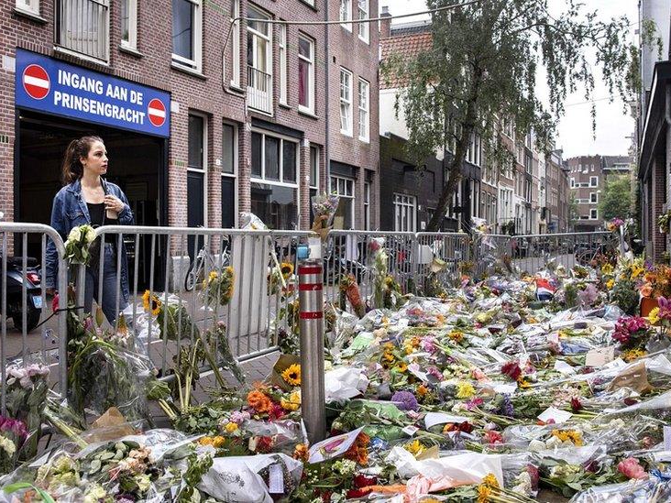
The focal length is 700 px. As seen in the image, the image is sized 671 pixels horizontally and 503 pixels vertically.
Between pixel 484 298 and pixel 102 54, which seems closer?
pixel 484 298

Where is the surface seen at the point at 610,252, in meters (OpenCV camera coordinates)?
(6.05, 0.02, 15.34)

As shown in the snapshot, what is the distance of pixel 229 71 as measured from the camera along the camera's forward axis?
16.2 meters

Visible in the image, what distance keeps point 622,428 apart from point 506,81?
18.3 metres

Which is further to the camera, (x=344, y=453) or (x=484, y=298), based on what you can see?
(x=484, y=298)

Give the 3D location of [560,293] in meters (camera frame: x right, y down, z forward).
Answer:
(3.32, 0.62, 10.30)

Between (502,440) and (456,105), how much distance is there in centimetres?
1905

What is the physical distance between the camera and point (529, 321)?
329 inches

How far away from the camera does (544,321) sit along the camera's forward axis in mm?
8494

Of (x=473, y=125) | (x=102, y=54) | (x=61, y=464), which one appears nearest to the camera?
(x=61, y=464)

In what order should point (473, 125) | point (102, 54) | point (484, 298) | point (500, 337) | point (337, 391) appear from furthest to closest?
1. point (473, 125)
2. point (102, 54)
3. point (484, 298)
4. point (500, 337)
5. point (337, 391)

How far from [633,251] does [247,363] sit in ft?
42.9

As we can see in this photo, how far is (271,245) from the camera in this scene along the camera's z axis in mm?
6138

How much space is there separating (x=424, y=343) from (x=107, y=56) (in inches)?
365

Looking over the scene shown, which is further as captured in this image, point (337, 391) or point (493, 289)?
point (493, 289)

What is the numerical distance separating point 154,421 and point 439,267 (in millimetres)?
7448

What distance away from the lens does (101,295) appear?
4.26 metres

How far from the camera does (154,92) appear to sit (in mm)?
13853

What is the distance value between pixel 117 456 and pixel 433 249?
887 centimetres

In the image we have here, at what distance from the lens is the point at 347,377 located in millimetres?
4598

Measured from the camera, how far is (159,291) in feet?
16.3

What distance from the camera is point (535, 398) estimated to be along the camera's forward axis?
15.6 feet

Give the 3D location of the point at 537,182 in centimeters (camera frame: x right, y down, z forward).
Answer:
(2112, -718, 7296)
